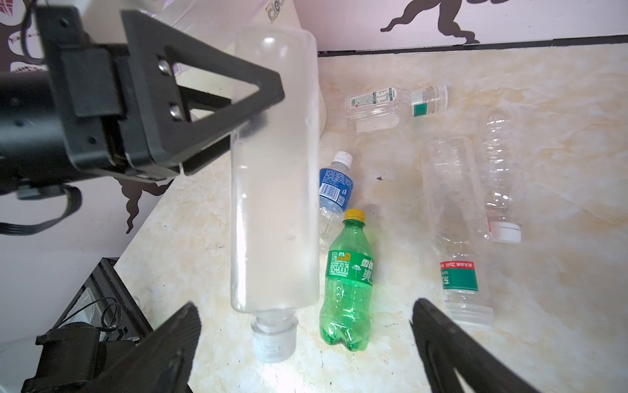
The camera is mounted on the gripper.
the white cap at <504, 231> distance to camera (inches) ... 10.2
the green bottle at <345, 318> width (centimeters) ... 5.7
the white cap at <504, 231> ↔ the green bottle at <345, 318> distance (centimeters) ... 21.2
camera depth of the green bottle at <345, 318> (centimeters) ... 25.3
